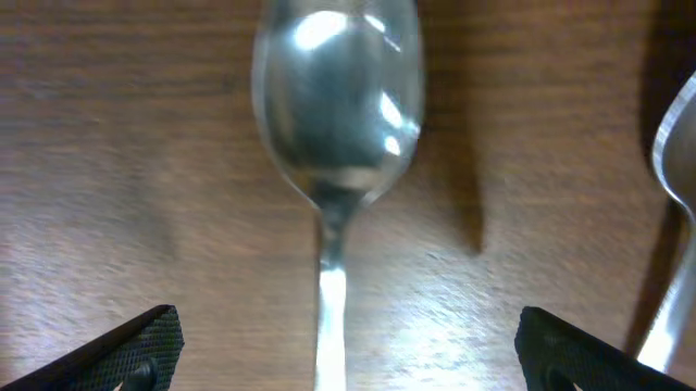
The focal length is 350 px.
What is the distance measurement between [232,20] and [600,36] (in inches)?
3.94

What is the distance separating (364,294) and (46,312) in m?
0.108

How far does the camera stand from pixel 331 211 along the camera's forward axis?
0.349ft

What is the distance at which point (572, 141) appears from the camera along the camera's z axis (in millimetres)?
103

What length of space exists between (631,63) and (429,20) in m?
0.058

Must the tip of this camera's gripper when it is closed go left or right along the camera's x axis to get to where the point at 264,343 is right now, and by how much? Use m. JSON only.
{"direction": "left", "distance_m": 0.028}

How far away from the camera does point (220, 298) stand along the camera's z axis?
117 millimetres

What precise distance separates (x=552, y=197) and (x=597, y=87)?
3.3 cm

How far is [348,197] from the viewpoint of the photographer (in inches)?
4.01

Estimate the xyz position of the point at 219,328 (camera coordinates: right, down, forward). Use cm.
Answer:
(-4.3, 4.6, 12.1)

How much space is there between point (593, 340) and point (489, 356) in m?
0.060

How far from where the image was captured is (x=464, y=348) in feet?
0.405

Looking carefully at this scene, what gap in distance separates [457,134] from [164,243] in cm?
9.6

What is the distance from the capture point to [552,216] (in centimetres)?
11.0

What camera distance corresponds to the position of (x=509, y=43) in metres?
0.096

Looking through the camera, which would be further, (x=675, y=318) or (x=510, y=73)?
(x=675, y=318)

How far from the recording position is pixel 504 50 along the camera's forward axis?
96 millimetres

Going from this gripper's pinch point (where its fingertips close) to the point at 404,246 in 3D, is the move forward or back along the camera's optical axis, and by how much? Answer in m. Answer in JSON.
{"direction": "forward", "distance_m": 0.017}

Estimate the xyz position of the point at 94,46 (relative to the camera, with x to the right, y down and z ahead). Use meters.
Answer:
(-0.068, -0.040, 0.095)

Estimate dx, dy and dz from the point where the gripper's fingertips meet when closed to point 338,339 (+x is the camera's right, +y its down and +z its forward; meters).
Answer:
(-0.002, 0.015, 0.027)

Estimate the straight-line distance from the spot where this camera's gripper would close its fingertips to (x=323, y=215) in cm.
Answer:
3.2

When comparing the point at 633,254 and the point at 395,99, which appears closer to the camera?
the point at 395,99

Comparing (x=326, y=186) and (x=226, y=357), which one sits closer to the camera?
(x=326, y=186)

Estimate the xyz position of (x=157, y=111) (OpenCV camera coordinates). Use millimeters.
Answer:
(-54, -24, 100)

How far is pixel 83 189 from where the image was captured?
0.349 ft
